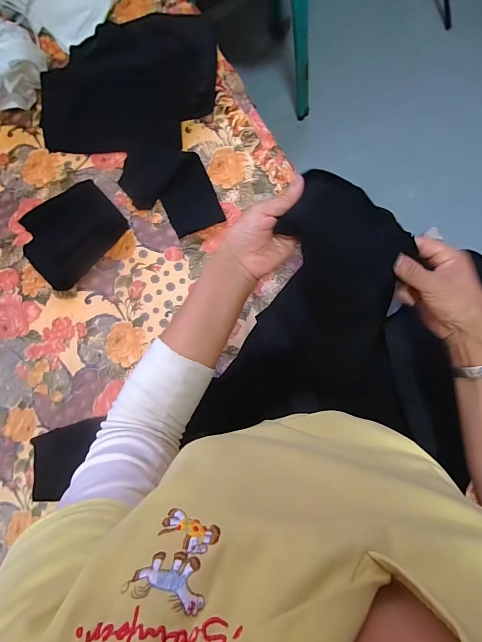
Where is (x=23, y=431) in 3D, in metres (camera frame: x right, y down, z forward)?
(-0.409, 0.209, 0.616)

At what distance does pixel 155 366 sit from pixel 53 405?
39.5cm

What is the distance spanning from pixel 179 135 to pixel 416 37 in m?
1.310

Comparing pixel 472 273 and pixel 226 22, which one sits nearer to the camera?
pixel 472 273

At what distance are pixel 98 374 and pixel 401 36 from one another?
1.703m

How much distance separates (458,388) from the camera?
13.91 inches

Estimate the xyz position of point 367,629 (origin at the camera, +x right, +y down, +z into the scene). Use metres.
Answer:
(0.055, 0.134, 0.142)

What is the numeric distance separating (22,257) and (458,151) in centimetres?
186.8

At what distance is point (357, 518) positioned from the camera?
19.5cm

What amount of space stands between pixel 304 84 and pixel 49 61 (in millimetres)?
754

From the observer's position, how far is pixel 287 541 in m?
0.168

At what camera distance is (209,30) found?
23.90 inches

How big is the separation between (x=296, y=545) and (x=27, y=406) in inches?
25.00

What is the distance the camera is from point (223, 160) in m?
0.615

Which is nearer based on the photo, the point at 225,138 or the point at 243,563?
the point at 243,563

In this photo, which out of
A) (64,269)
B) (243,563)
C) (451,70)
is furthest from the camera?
(451,70)

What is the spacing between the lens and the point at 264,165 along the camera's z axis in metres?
0.606

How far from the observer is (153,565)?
0.497 feet

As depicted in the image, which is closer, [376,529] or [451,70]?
[376,529]

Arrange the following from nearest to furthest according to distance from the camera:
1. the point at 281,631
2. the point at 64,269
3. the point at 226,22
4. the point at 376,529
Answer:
the point at 281,631, the point at 376,529, the point at 64,269, the point at 226,22

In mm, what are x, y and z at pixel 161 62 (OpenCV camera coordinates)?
(-145, -472, 596)

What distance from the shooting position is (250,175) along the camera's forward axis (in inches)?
23.83

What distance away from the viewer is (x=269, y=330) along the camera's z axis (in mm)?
498
